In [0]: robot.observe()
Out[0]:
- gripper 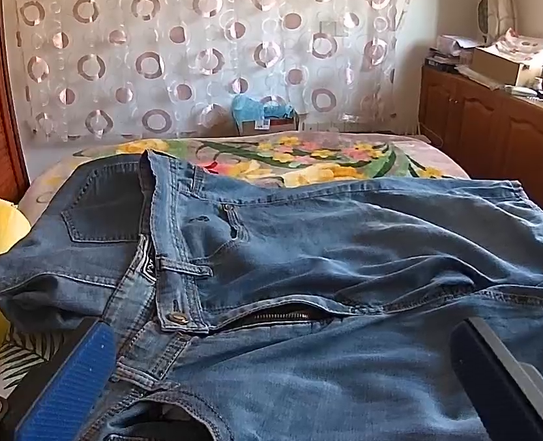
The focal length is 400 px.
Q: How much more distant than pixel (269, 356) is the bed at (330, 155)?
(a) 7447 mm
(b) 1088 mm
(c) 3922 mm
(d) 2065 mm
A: b
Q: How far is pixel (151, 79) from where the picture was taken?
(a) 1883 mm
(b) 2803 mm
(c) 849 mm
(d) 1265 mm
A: a
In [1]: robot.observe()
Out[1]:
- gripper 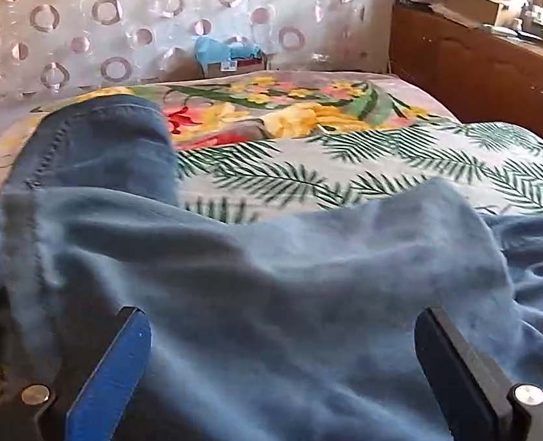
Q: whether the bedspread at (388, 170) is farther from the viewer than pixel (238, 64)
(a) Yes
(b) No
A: b
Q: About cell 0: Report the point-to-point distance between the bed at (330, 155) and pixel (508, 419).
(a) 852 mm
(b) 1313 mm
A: b
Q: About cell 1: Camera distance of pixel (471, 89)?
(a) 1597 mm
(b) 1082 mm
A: a
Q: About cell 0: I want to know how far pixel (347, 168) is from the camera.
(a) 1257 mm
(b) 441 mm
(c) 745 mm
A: a
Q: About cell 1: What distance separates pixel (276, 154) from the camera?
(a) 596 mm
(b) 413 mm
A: b
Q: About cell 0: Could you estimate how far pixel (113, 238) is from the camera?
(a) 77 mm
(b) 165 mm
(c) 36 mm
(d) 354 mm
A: d
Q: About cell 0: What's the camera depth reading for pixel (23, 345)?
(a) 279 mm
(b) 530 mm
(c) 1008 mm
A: a
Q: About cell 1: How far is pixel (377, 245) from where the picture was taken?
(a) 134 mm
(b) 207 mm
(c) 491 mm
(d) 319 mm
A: b
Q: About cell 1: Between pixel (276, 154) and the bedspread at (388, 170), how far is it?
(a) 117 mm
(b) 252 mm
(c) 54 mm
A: a
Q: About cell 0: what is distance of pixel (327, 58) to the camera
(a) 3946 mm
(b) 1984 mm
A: b
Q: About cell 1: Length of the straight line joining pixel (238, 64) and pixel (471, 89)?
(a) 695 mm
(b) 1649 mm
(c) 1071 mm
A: c
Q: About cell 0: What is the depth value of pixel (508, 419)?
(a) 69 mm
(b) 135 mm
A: a
